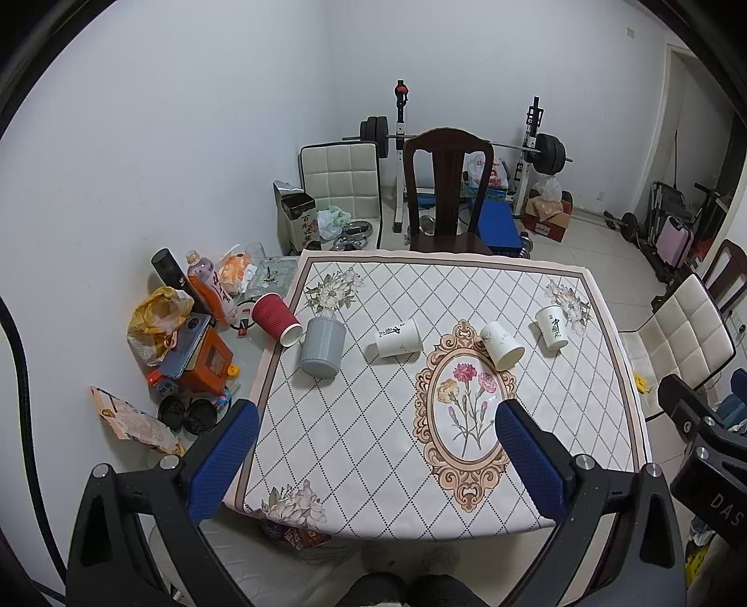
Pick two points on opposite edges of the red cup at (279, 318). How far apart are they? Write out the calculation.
Physical size ≈ 7.3 cm
Opposite edges: (267, 333), (288, 308)
Size in the image = √((288 − 267)² + (333 − 308)²) = 33 px
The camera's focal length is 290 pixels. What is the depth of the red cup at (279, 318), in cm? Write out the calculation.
Depth = focal length × physical size ÷ size in the image = 290 × 7.3 ÷ 33 = 64.2 cm
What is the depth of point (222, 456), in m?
0.083
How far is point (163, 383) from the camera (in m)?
0.511
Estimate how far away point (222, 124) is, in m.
0.666
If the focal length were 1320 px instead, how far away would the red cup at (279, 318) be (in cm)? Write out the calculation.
Depth = focal length × physical size ÷ size in the image = 1320 × 7.3 ÷ 33 = 292.0 cm
